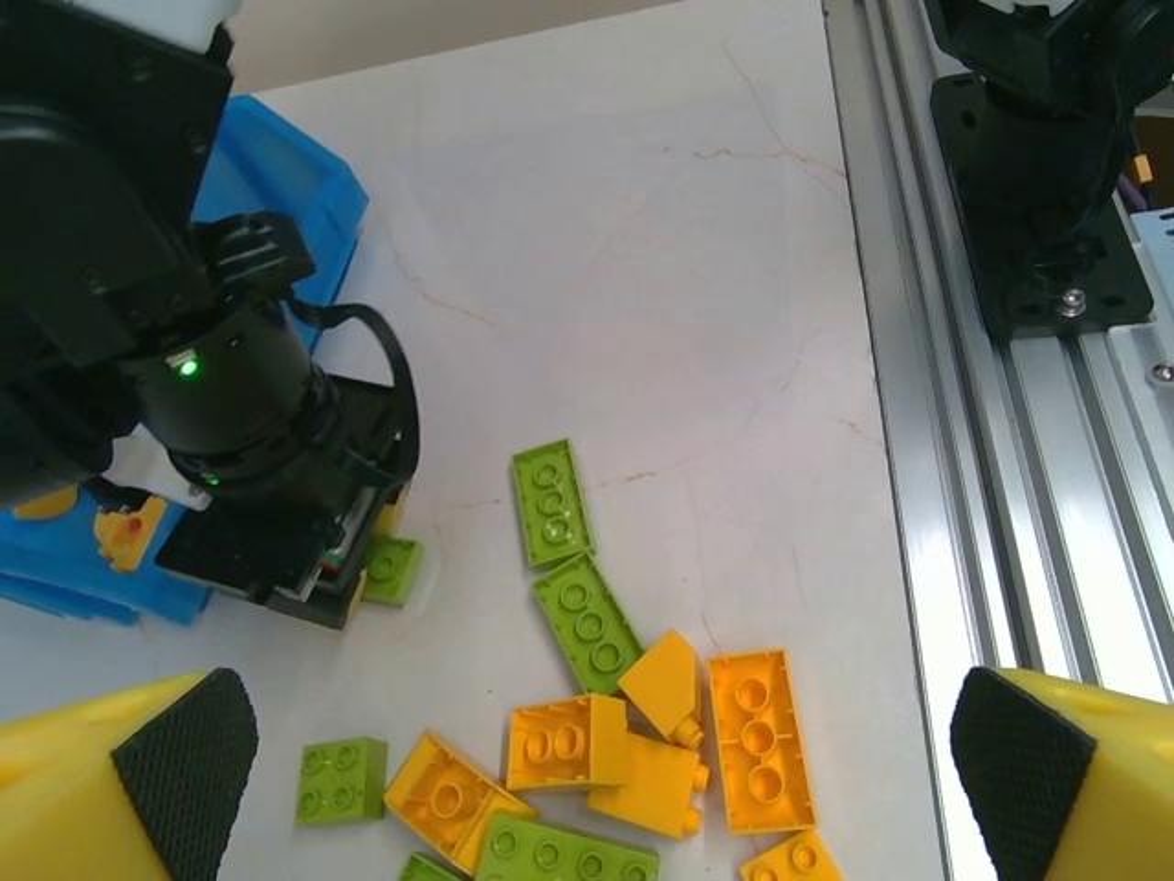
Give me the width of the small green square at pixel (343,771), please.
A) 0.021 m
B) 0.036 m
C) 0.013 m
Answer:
B)
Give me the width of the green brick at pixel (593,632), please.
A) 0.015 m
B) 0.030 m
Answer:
B)
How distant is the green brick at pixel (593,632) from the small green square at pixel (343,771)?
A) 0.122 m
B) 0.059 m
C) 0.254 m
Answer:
A)
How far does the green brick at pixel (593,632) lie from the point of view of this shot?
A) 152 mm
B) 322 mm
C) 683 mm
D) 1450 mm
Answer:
B)
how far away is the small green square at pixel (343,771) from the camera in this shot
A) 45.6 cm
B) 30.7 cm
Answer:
B)
